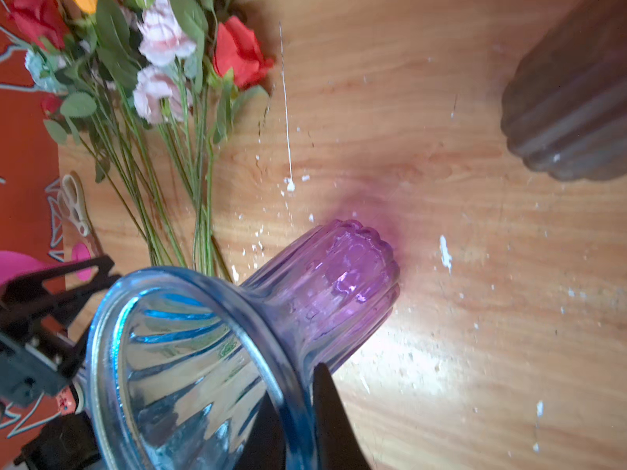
### Tell me how far into the scene the brown ribbed vase at pixel (605,89) sits, measured from the camera. Give it in cm. A rough figure will do.
That's 12 cm.

### I'm trying to tell which is farther from the camera, the spot at (77,18) or the spot at (443,319).
The spot at (77,18), by depth.

### How far is the spot at (261,123) from me, looking through this camera in cm? A rough figure will do.
Its depth is about 32 cm.

### Estimate depth: the spot at (255,398). Give it in cm. A rough figure will do.
Somewhere near 13 cm.

### depth of the spot at (98,392)
Give it in cm. A rough figure will do.
About 11 cm from the camera.

